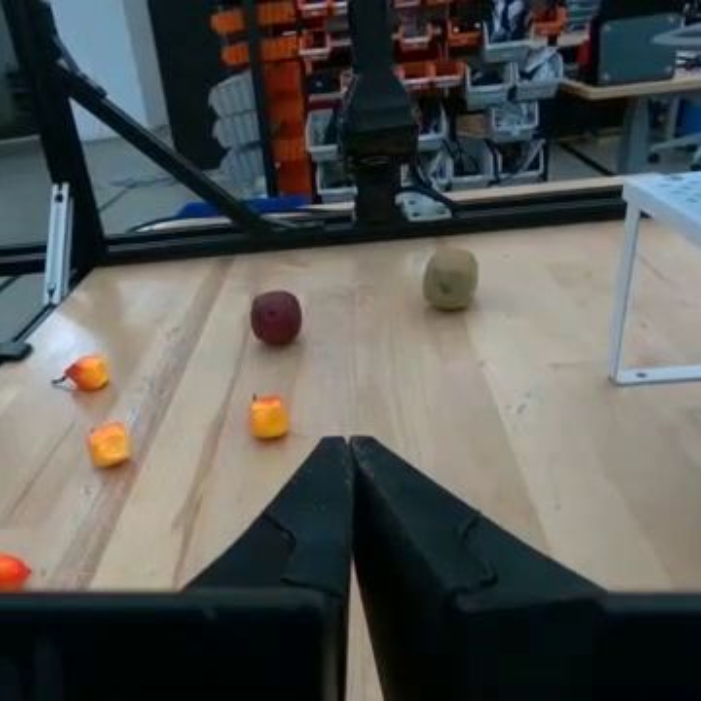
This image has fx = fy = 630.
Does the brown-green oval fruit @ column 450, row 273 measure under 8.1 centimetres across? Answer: yes
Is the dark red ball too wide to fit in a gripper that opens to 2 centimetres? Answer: yes
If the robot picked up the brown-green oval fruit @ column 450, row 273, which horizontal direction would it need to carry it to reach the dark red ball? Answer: left
